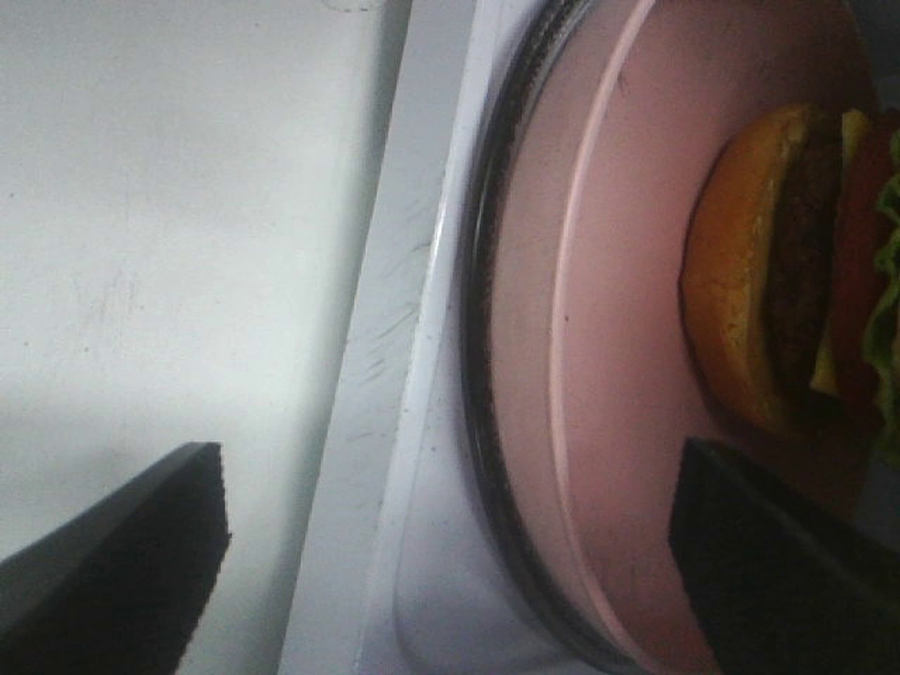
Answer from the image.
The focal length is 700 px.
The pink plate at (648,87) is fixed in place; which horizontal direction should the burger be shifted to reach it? left
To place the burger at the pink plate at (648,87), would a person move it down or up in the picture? up
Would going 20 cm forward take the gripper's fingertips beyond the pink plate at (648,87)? Yes
